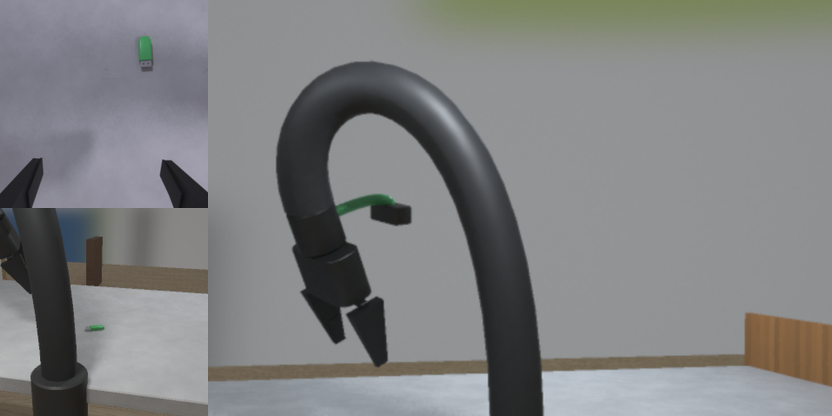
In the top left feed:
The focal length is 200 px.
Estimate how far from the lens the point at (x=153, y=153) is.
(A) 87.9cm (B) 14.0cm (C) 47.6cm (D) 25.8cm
(D)
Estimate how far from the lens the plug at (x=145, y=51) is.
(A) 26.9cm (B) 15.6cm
(A)
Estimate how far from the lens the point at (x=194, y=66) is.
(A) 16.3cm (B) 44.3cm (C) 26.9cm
(C)
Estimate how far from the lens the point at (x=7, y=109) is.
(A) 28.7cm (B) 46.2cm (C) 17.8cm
(A)
